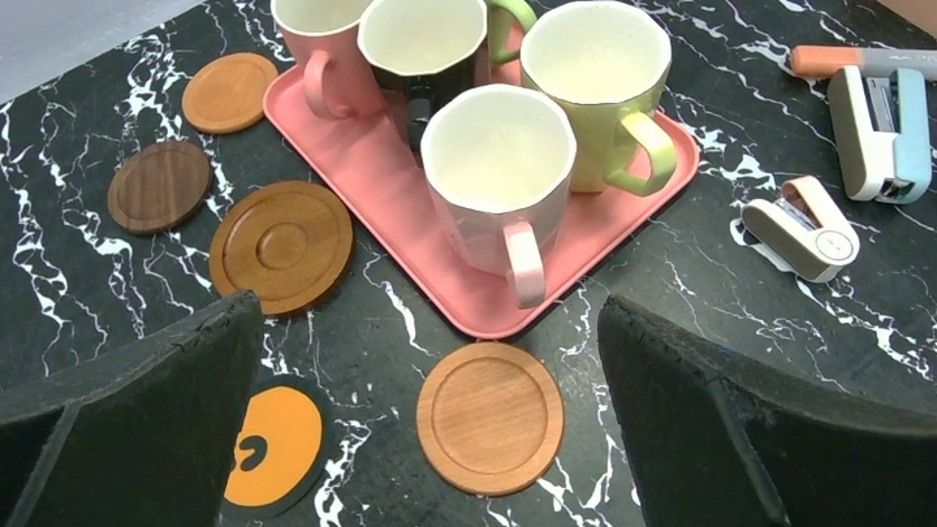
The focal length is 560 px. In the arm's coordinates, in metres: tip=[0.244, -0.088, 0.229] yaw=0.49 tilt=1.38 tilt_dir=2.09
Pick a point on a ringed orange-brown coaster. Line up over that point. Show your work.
Ringed orange-brown coaster: pixel (487, 400)
Going straight down, the gripper lands at: (476, 435)
Error right in the picture ≈ 0.007 m
Error up in the picture ≈ 0.021 m
Picture right, in the arm's axes = (cos(yaw), sin(yaw)) = (cos(0.49), sin(0.49)) = (0.882, 0.471)
Picture up, in the arm's axes = (-sin(yaw), cos(yaw)) = (-0.471, 0.882)
Move = error right × picture right + error up × picture up = 0.007 × (0.882, 0.471) + 0.021 × (-0.471, 0.882) = (-0.004, 0.022) m
Target = tip + move = (0.244, -0.088) + (-0.004, 0.022) = (0.240, -0.066) m
Length of the move = √((-0.004)² + 0.022²) = 0.022 m
Lined up to begin with (within 0.02 m)? 0.022 ≥ 0.02, so no
